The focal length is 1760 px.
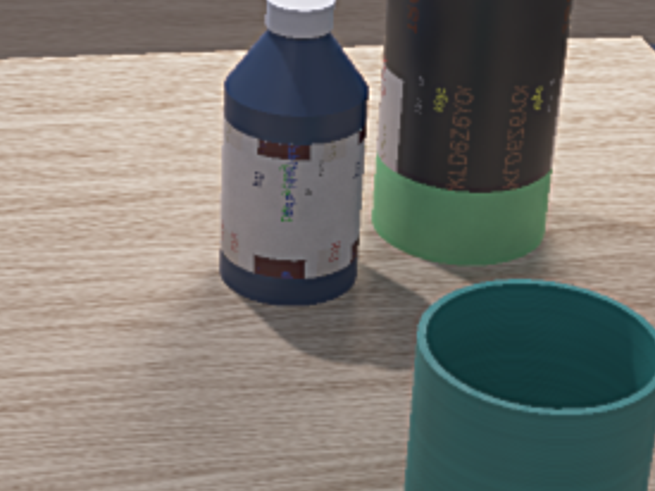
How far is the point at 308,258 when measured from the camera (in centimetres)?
80.0

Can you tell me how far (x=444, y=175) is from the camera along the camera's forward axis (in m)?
0.831

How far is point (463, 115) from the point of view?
0.814 meters

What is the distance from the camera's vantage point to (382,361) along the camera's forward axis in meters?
0.775

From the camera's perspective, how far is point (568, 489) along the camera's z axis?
1.953ft

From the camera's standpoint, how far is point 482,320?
2.157 feet
